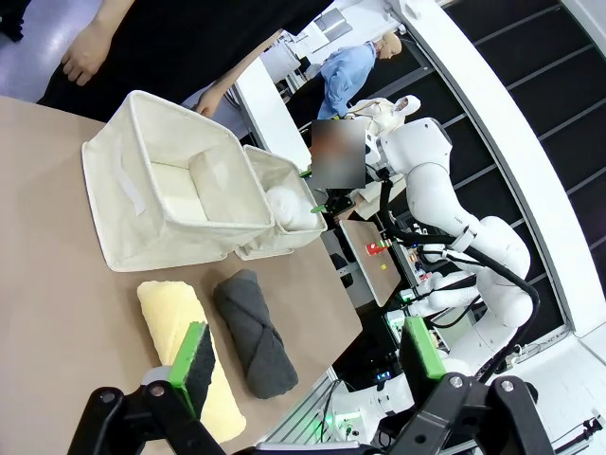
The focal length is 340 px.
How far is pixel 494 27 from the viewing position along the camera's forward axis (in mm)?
3339

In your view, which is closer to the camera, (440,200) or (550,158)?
(440,200)

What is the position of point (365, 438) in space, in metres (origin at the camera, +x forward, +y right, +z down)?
(0.922, 0.197, 0.635)

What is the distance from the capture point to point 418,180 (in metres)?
0.644

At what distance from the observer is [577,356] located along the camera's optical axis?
9.825ft

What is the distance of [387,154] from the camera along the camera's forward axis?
662 mm

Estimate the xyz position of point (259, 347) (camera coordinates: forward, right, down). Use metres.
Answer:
(0.515, -0.066, 0.179)

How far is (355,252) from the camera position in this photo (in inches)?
80.75

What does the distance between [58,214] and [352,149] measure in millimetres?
521

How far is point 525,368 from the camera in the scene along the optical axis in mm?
3480

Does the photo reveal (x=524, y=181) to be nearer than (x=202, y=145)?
No

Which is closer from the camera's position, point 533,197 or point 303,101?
point 303,101

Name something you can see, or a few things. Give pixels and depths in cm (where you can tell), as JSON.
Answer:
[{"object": "yellow towel", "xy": [181, 336]}, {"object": "grey towel", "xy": [257, 333], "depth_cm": 52.4}]

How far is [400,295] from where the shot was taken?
2418 mm

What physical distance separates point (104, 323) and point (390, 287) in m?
2.247

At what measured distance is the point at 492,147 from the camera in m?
3.719

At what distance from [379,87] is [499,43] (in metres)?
1.792

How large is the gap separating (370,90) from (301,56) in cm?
126.8
